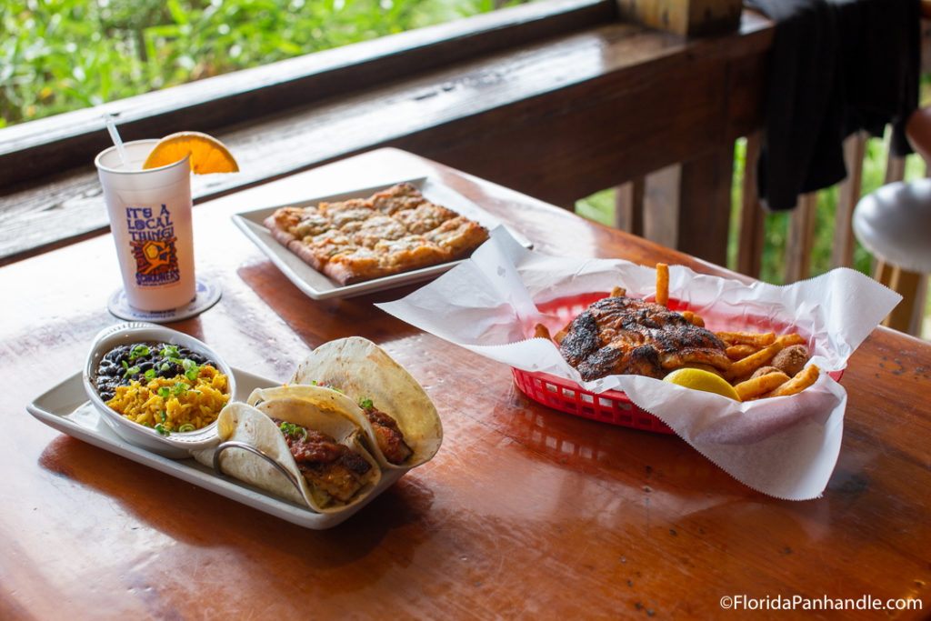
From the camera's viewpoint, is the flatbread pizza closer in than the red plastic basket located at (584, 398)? No
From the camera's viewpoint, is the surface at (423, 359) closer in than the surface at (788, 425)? No
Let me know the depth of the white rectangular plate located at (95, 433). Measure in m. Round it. 0.99
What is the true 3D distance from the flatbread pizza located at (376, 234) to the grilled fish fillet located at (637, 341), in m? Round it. 0.37
